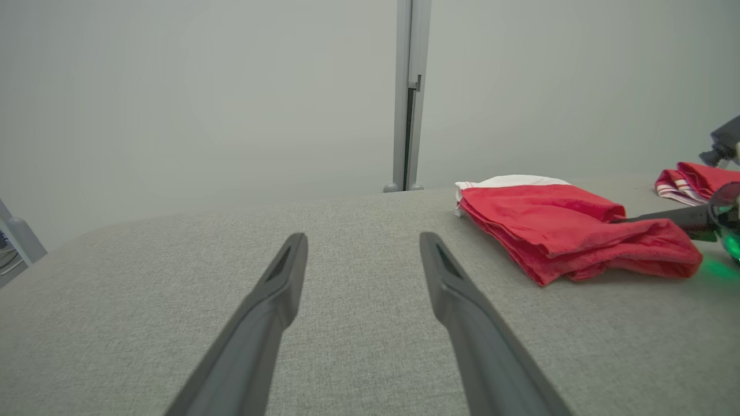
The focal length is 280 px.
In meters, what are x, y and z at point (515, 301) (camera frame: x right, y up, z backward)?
(0.119, -0.065, -0.229)

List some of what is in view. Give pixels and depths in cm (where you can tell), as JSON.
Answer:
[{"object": "wall", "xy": [174, 86], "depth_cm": 58.5}, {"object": "green glow", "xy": [714, 268]}, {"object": "gray post", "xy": [407, 93], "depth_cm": 66.5}]

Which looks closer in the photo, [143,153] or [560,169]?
[143,153]

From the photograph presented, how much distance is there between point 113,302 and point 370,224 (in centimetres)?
26.0

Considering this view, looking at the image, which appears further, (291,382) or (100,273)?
(100,273)

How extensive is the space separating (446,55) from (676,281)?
1.886 feet

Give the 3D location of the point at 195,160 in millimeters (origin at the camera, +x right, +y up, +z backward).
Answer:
(-417, 148, -671)

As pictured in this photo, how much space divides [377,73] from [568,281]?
568 millimetres

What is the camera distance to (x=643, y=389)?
16.9 centimetres

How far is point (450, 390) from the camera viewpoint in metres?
0.173

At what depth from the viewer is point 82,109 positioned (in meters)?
0.577

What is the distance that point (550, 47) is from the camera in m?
0.630

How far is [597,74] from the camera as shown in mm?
672

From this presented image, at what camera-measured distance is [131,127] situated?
61.2cm

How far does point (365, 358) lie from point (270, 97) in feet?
1.998

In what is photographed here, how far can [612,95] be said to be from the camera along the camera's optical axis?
70.2 centimetres

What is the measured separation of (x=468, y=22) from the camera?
1.933 feet

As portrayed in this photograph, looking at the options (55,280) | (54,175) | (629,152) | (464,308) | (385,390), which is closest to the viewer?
(464,308)
